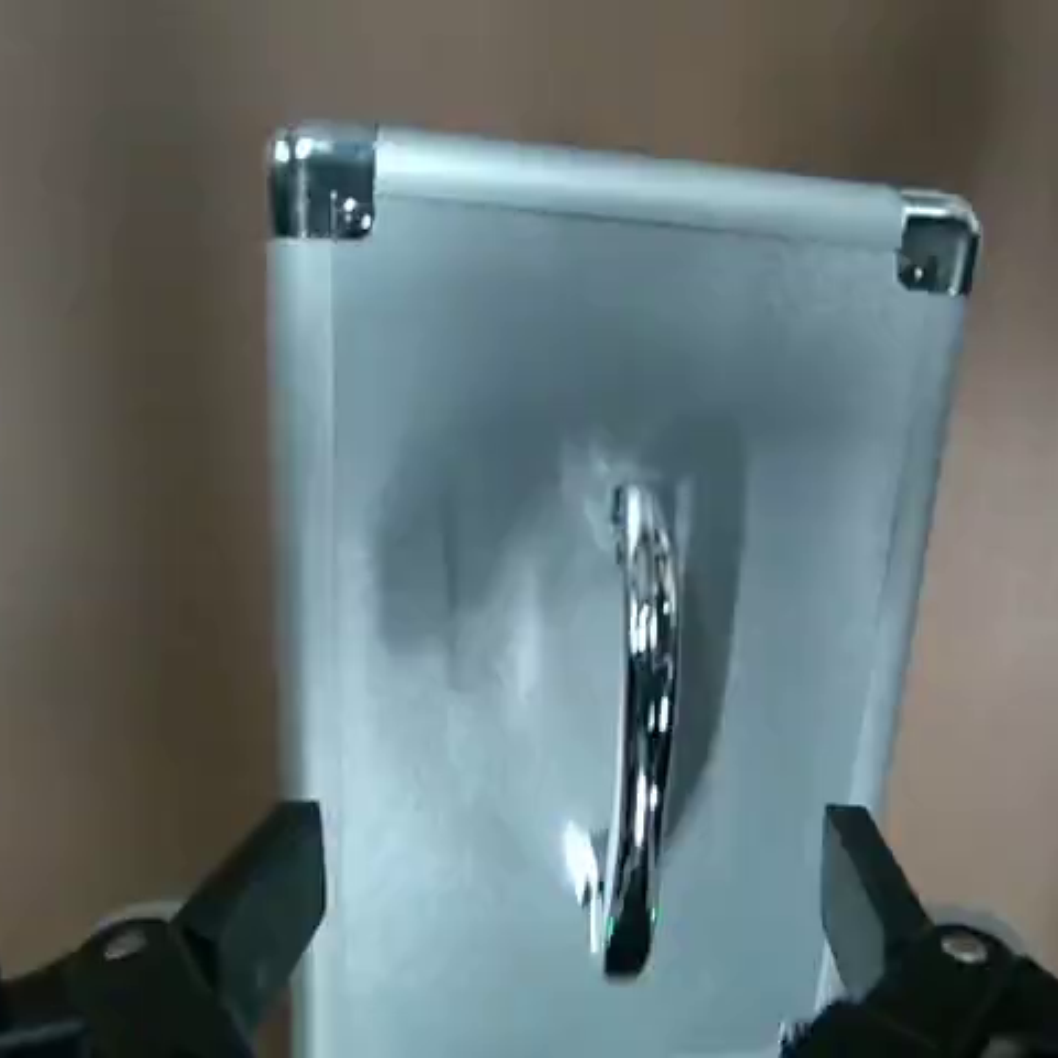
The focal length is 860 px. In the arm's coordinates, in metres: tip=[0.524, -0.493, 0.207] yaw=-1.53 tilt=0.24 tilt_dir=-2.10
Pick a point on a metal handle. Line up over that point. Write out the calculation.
Metal handle: at (627, 902)
Where the gripper would land: (554, 720)
Gap right in the picture ≈ 0.013 m
Gap up in the picture ≈ -0.040 m
Picture right, in the arm's axes = (cos(yaw), sin(yaw)) = (cos(-1.53), sin(-1.53)) = (0.041, -0.999)
Picture up, in the arm's axes = (-sin(yaw), cos(yaw)) = (0.999, 0.041)
Move = gap right × picture right + gap up × picture up = 0.013 × (0.041, -0.999) + (-0.040) × (0.999, 0.041) = (-0.039, -0.015) m
Goal = tip + move = (0.524, -0.493) + (-0.039, -0.015) = (0.485, -0.508) m
Length of the move = √((-0.039)² + (-0.015)²) = 0.042 m
Lined up before moving (within 0.02 m)? 0.042 ≥ 0.02, so no
